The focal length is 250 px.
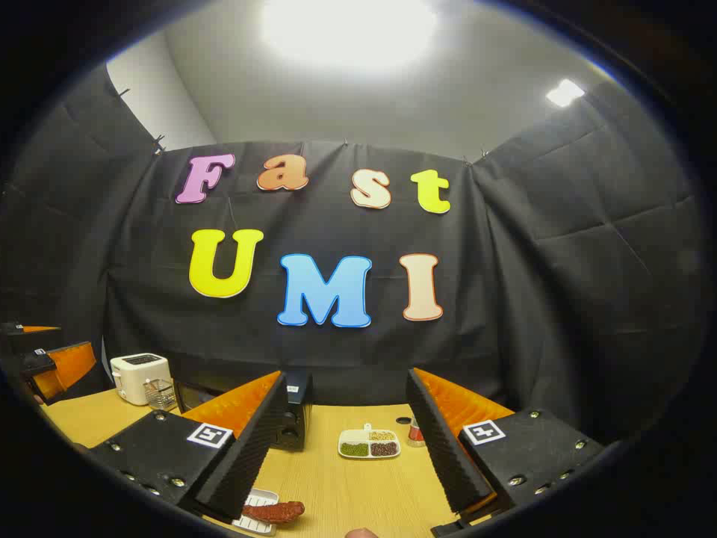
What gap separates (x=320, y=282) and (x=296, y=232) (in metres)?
0.244

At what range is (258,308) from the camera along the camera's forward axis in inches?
32.11

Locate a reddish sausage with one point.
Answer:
(274, 511)

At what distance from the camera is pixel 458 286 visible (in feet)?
3.045

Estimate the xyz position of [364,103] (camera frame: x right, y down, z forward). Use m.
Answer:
(0.080, -1.676, 1.665)

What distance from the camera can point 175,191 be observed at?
2.869 ft

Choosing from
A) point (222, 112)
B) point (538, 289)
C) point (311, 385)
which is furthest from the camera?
point (222, 112)

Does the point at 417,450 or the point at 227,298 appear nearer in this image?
the point at 417,450

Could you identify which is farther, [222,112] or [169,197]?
[222,112]

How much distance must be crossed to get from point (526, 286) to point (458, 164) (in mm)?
876

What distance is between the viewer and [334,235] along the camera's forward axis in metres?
0.934

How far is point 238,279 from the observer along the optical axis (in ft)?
2.717

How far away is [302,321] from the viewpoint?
82.0 centimetres

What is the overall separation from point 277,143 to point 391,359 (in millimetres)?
1288

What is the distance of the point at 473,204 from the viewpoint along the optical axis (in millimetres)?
1073

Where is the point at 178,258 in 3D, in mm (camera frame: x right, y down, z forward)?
(-753, -54, 807)

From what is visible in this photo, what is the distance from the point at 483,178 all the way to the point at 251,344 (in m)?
1.404

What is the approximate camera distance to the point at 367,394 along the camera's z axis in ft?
2.488
